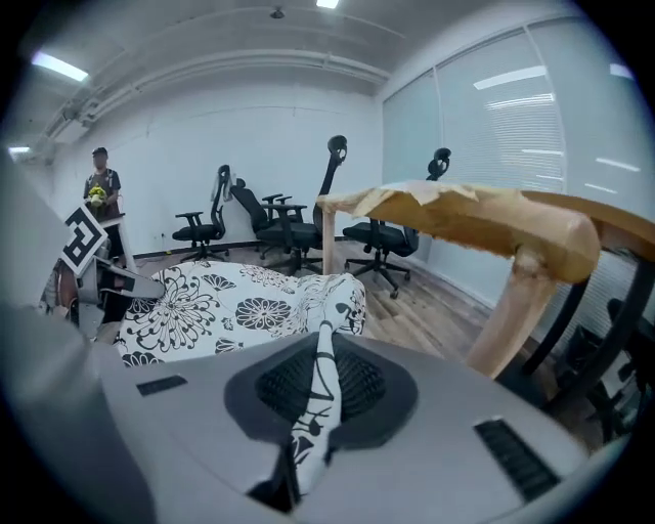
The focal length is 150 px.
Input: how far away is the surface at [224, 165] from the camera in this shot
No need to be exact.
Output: about 1.4 m
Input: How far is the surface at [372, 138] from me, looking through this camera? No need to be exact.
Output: about 2.0 m
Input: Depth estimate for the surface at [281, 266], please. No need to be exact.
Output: about 1.3 m
